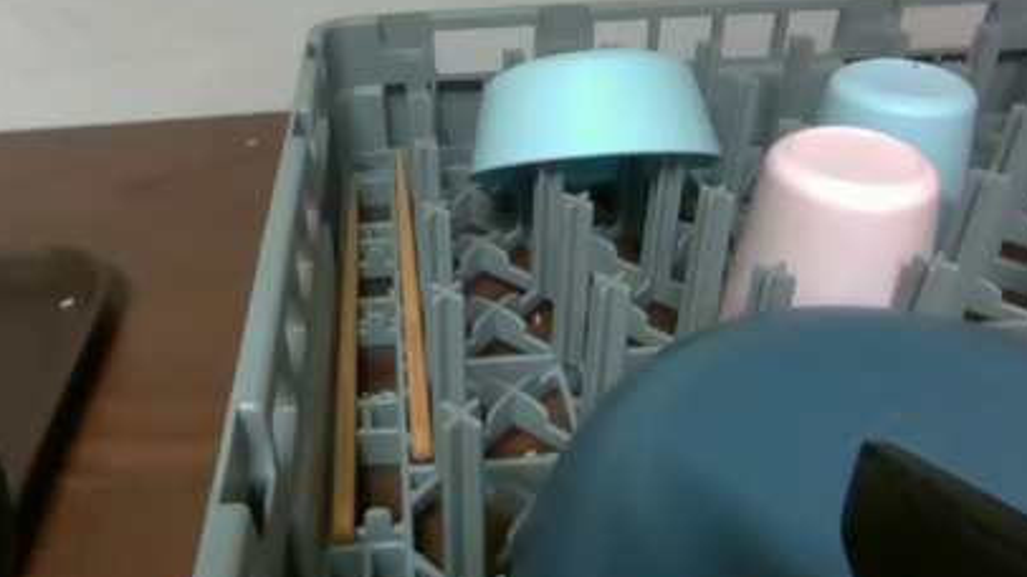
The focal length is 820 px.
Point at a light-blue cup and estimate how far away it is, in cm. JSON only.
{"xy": [899, 97], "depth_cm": 32.9}
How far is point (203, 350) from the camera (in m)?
0.380
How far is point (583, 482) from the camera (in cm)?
19.3
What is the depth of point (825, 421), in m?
0.185
